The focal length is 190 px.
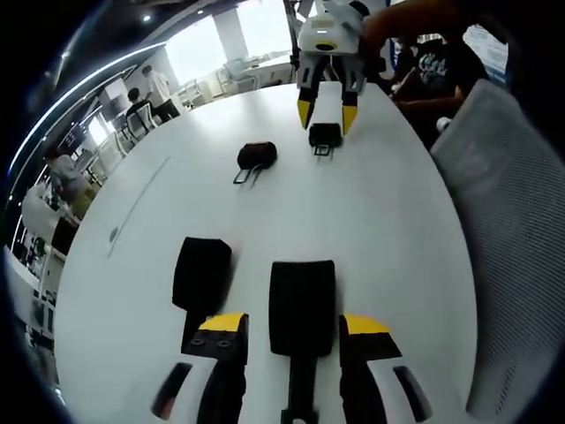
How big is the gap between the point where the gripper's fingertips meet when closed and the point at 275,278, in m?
0.04

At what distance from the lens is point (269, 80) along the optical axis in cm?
200.4

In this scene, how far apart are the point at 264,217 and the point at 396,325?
18.4 centimetres

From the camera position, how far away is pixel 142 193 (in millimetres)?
323

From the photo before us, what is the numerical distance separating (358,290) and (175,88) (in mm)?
4850

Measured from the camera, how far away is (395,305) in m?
0.14

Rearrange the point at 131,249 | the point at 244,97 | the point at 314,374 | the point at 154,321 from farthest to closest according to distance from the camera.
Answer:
the point at 244,97
the point at 131,249
the point at 154,321
the point at 314,374

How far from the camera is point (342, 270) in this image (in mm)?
170

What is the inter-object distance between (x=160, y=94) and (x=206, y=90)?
1385 mm

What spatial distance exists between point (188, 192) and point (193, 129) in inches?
12.74

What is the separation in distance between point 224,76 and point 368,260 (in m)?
4.44

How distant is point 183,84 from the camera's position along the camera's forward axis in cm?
277.5

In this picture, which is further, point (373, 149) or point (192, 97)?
point (192, 97)

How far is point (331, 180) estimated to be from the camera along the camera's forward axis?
0.776 ft

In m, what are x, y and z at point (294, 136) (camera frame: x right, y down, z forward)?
(0.007, -0.159, 0.314)

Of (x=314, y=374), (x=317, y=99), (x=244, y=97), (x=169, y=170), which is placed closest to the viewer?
(x=314, y=374)

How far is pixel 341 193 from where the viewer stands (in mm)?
223

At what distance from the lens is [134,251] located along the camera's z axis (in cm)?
23.0

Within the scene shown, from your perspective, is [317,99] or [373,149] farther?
[317,99]

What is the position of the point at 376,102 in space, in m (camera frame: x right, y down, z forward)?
(0.223, -0.315, 0.373)

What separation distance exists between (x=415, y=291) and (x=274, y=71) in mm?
2724

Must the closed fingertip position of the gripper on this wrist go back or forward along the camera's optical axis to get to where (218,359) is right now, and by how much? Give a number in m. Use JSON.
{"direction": "back", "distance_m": 0.058}

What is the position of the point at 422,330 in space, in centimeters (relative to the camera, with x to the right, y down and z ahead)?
(12.2, 9.9, 12.0)

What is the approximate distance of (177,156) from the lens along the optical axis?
37.5cm

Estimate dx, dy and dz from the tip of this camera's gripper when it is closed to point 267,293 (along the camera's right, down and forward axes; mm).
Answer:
(-26, 8, 54)

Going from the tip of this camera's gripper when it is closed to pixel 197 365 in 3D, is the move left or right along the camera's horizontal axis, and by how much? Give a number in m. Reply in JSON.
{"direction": "left", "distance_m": 0.040}

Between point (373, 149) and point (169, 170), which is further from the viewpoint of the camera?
point (169, 170)
